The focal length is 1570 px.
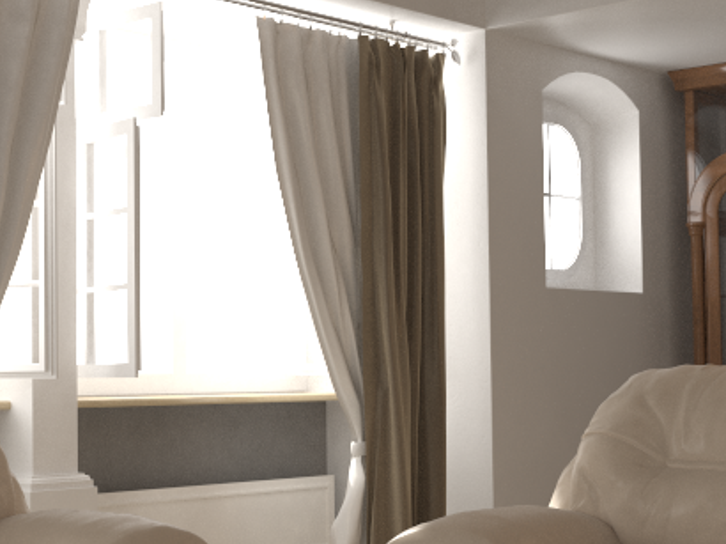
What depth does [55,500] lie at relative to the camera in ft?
17.5

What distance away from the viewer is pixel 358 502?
6037 millimetres

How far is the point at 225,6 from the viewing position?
604 cm

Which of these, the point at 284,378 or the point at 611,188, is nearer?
the point at 284,378

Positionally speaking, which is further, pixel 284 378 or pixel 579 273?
pixel 579 273

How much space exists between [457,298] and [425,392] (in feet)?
1.60

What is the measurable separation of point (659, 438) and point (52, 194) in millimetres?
2330

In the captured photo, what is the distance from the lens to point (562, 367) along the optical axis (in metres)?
6.88

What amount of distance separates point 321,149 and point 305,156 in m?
0.13

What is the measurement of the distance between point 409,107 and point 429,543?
3125 mm

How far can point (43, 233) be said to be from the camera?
519cm

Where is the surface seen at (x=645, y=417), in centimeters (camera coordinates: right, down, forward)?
(68, 35, 386)

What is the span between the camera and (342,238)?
608cm

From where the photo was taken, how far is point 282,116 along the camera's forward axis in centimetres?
583

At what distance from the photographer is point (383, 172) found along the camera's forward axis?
6.11 m

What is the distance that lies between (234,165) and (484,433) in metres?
1.58

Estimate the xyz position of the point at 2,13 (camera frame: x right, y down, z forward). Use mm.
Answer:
(-1139, -818, 4906)

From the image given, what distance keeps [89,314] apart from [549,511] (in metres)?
2.48

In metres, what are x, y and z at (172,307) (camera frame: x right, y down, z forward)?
(-0.79, 0.15, 6.51)

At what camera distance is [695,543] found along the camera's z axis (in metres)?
3.64
